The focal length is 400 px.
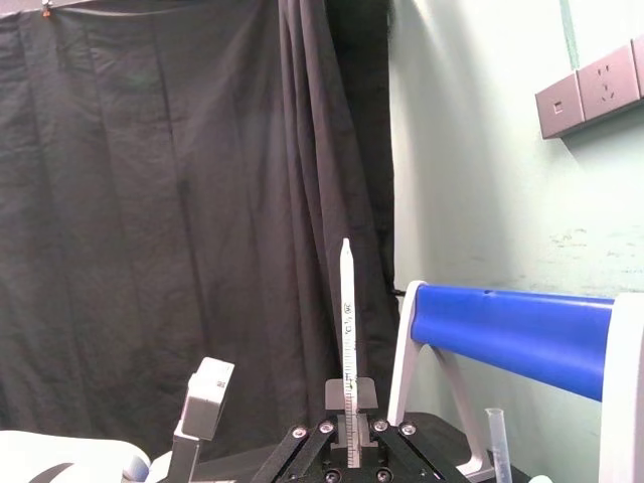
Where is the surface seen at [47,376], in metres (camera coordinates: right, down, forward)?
(-0.815, 0.378, 1.150)

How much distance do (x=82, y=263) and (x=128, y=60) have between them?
61.9 centimetres

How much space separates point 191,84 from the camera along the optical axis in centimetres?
118.1

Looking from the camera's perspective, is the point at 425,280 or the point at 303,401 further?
the point at 425,280

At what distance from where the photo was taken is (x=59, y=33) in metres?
1.18

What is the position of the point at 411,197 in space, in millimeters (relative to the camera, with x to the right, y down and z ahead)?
(273, -161, 1272)

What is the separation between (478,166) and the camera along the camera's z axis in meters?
0.95

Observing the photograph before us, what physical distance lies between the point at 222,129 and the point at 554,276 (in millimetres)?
951

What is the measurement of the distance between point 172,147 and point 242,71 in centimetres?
30.8

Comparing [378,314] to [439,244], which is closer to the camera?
[378,314]

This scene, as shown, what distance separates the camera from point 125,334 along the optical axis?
3.803 feet

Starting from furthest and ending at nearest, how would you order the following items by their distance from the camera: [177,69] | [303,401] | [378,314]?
[177,69] > [303,401] > [378,314]

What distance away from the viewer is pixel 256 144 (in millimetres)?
1186

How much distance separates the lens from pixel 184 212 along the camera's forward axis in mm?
1171

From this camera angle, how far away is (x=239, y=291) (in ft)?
3.84

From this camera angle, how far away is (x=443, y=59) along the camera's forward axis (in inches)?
40.45

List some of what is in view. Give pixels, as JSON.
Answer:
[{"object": "thermometer", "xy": [348, 341]}]

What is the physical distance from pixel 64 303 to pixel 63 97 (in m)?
0.61
